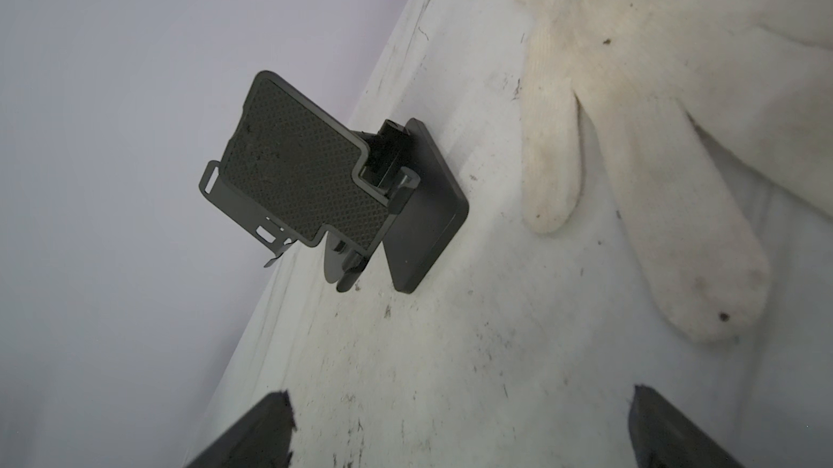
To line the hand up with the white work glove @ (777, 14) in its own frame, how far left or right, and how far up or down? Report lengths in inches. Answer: Go 3.8 inches right and 3.4 inches up.
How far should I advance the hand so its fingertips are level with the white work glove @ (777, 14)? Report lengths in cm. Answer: Looks like 5.7 centimetres.
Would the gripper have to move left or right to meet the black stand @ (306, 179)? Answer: Left for the black stand @ (306, 179).
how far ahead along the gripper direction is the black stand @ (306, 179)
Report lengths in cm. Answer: Roughly 11.7 centimetres ahead of the tips.
